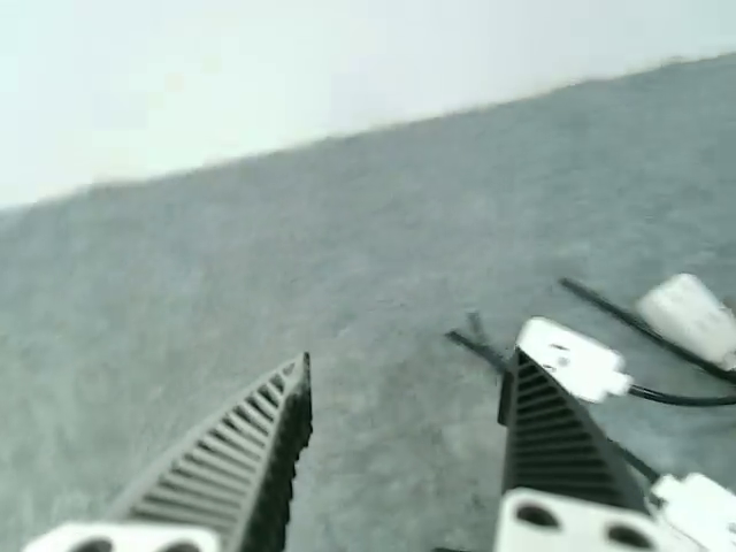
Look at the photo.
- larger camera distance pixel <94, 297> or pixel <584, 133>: Pixel <584, 133>.
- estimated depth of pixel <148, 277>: 35.2 cm.
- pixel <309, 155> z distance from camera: 42.2 cm.
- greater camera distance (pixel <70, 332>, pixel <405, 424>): Pixel <70, 332>.
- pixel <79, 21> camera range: 32.5 cm.
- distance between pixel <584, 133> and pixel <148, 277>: 34.8 cm.
